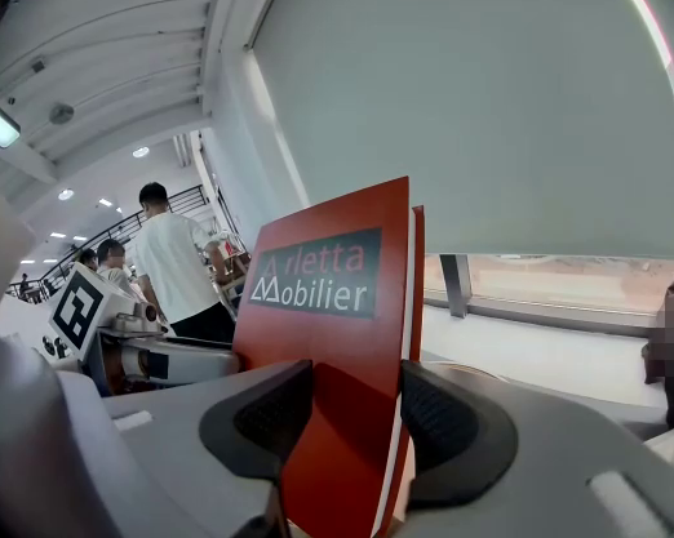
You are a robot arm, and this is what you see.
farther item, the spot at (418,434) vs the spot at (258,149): spot at (258,149)
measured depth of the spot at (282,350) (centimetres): 13.7
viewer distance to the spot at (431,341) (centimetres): 80.0
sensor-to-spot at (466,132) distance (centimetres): 44.3
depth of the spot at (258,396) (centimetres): 6.8
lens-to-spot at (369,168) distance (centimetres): 80.7
